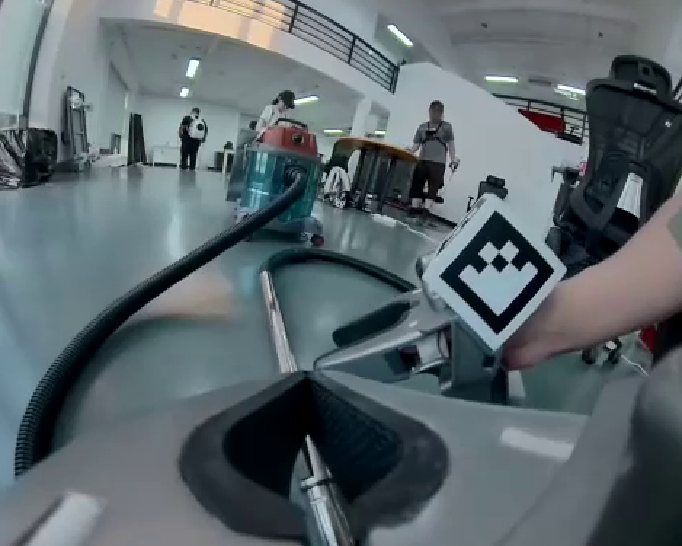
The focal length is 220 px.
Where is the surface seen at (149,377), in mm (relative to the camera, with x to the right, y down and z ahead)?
(-261, 153, 220)

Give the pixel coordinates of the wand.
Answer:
[323,513]

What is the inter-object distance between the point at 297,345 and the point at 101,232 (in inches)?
31.78

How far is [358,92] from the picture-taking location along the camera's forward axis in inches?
163.69

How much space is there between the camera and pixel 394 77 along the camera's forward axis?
179.71 inches

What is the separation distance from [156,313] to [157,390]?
6.90 inches

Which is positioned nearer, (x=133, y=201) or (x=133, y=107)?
(x=133, y=201)

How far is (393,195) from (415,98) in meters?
2.555

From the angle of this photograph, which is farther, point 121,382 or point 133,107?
point 133,107

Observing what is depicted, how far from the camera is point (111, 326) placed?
0.235 m

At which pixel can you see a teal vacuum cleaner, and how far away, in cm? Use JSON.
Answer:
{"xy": [274, 172], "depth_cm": 68.9}

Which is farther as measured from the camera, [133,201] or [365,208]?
[365,208]

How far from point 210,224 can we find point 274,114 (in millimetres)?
1965

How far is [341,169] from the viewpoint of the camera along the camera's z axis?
7.861ft

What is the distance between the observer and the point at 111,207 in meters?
0.703

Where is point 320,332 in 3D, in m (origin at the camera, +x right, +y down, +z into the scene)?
(-0.040, 0.122, 0.437)

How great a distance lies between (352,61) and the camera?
3835 mm

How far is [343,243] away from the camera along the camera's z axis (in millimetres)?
1042

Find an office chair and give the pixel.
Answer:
(628, 123)

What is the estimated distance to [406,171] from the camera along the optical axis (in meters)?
4.231
